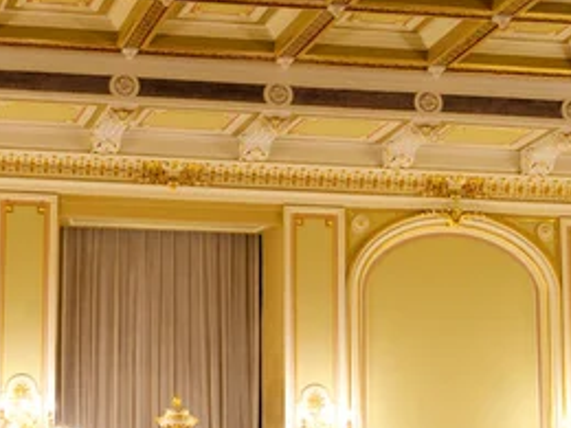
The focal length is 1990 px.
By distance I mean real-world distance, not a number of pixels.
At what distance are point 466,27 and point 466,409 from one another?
15.5 feet

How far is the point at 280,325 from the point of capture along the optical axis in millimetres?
18590

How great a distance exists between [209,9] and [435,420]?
518 centimetres

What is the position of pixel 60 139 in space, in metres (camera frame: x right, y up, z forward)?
(-2.02, 0.67, 17.78)

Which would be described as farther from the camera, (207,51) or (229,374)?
(229,374)

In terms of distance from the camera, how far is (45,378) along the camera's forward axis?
1782 cm

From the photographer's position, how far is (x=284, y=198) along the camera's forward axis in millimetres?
18702

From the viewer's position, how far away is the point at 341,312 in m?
18.7

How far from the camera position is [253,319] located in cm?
1986

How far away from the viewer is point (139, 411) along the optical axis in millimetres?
19664

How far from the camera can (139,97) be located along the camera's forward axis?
16.1 meters

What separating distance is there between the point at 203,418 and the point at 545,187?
4.05 m

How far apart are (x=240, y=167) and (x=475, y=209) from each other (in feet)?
7.82

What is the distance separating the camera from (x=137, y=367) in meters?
19.7

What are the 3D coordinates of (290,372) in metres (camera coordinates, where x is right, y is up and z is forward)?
(0.05, -1.46, 18.44)

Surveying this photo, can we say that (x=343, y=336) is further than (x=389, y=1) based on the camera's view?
Yes

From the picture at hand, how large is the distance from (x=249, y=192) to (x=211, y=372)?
222cm

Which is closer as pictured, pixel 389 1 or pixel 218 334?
pixel 389 1

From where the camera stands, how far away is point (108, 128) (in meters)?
17.2

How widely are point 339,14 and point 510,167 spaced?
173 inches

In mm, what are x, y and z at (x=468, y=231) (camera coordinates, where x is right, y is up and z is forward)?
(1745, -166, 19160)
